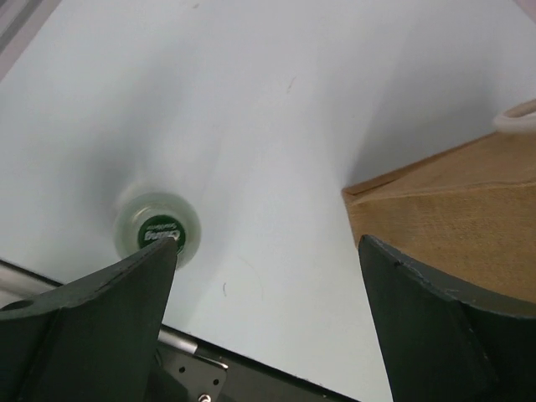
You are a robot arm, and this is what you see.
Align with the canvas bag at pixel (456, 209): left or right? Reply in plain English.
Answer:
To reach the canvas bag, the hand has to go right.
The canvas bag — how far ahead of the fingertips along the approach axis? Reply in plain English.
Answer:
To be level with the canvas bag, the gripper must still advance 9.3 cm.
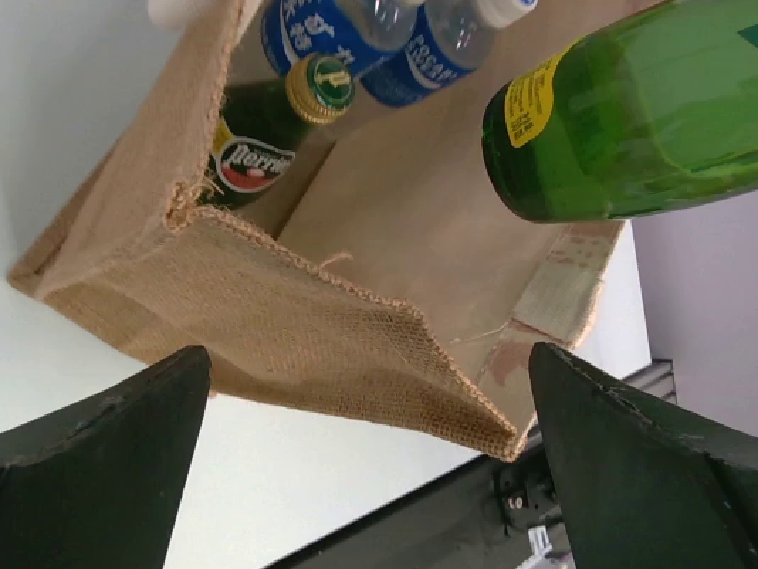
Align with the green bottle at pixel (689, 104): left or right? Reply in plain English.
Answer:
To reach the green bottle at pixel (689, 104), the hand has to go right.
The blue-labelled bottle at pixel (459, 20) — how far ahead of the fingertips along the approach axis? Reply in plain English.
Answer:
To be level with the blue-labelled bottle at pixel (459, 20), the gripper must still advance 22.9 cm.
